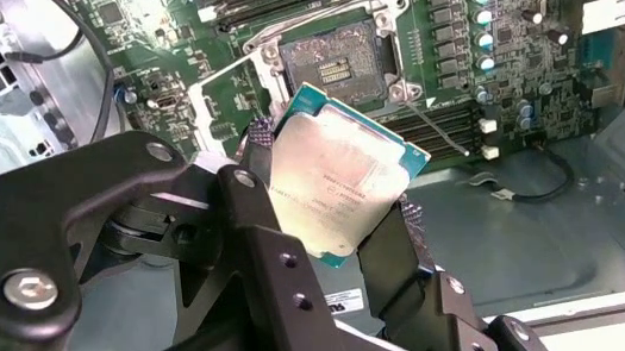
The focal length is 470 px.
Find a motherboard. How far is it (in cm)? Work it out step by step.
Pixel: (448, 33)
Edges: (108, 51), (612, 51)
Apparent span = 612 − 108 = 504 px
True span ≈ 30.8 cm
Depth = focal length × true span / apparent span = 470 × 30.8 / 504 = 28.7 cm
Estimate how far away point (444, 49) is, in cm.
28.6
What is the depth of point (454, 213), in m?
0.30
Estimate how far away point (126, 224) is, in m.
0.10
